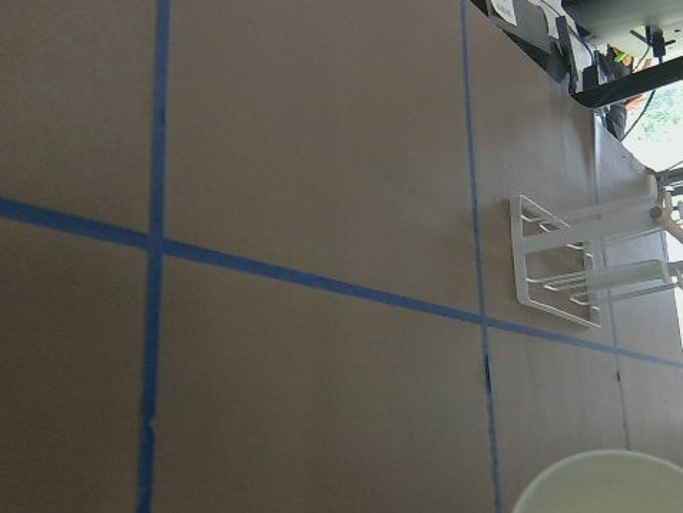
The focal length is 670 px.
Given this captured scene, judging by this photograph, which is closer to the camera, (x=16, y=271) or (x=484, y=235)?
(x=16, y=271)

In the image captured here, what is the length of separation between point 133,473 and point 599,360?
73.5 cm

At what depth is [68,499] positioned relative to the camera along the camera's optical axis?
0.344 meters

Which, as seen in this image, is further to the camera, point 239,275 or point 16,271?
point 239,275

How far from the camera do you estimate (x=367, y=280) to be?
559 millimetres

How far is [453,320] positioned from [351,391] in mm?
172

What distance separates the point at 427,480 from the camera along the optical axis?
573 mm

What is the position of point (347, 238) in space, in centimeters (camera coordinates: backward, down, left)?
(-54.9, -1.5, -0.5)

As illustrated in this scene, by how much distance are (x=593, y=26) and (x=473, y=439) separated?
2.472 ft

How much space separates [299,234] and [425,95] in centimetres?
26.7

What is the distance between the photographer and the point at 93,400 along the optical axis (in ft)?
1.192

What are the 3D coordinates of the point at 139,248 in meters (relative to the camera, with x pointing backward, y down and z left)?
(-0.401, -0.005, 0.118)

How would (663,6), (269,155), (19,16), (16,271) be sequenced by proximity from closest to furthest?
1. (16,271)
2. (19,16)
3. (269,155)
4. (663,6)

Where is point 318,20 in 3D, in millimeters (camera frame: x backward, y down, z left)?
(-572, -202, 19)

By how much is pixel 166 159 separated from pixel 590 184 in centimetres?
80.0

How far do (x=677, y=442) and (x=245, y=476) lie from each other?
3.252 ft

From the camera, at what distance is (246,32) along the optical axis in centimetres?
50.1

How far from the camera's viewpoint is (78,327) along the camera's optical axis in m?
0.364

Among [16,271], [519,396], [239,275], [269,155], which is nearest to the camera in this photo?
[16,271]

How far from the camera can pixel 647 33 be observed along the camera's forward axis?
111.7 cm

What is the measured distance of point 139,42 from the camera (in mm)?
427

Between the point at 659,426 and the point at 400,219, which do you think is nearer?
the point at 400,219

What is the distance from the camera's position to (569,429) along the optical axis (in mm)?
810
